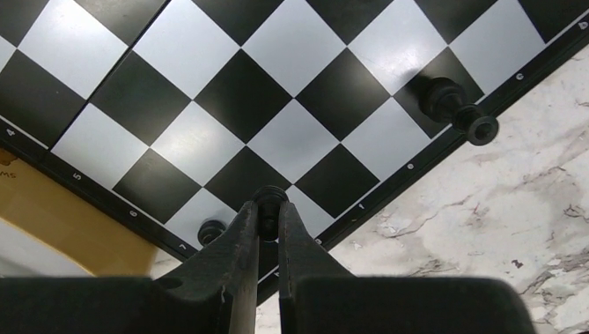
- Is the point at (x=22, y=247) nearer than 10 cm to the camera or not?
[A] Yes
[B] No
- B
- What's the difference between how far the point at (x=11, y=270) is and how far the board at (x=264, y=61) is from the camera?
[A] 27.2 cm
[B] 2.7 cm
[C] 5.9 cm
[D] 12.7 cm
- C
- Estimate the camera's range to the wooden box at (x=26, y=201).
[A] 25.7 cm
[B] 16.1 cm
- B
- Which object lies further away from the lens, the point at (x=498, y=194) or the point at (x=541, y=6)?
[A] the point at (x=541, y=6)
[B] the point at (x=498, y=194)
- B
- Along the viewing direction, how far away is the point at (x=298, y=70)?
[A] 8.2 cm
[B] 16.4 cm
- B
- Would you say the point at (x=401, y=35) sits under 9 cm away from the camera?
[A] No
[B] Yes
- A
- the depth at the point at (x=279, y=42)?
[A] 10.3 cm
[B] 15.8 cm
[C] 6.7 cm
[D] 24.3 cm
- B
